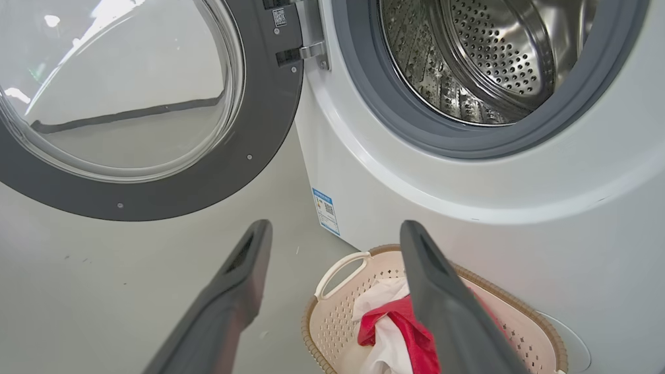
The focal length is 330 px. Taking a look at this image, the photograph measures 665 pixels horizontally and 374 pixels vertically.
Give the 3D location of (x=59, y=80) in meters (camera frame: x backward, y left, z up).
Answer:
(-0.371, 0.320, 0.125)

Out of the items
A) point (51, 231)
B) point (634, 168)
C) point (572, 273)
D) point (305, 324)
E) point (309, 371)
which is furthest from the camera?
point (51, 231)

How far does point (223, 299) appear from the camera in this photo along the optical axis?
75 millimetres

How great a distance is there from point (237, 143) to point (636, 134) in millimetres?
469

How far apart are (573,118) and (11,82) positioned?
594 mm

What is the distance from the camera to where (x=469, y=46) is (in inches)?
27.97

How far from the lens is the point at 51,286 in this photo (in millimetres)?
800

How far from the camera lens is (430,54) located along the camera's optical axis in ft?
2.344

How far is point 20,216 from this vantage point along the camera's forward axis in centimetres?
112.1

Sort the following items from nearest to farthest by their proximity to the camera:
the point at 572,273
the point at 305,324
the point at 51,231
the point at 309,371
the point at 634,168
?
the point at 634,168 → the point at 572,273 → the point at 305,324 → the point at 309,371 → the point at 51,231

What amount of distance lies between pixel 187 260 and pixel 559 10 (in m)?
0.947

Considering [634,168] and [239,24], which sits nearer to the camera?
[634,168]

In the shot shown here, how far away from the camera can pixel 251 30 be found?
17.65 inches

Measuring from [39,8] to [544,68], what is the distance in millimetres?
780

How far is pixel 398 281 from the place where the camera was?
0.546m

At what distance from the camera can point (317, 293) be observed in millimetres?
472

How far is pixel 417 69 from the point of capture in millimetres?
704

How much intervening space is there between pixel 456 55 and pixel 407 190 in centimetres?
39.2

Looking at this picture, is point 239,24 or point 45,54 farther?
point 239,24

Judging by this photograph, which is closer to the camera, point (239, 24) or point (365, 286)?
point (239, 24)

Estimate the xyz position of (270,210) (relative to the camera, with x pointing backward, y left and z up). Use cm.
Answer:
(-93.0, 18.1, -6.6)

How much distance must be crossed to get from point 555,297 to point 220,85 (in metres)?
0.511

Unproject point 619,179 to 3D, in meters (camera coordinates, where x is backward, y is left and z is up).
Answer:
(-0.283, -0.252, 0.006)
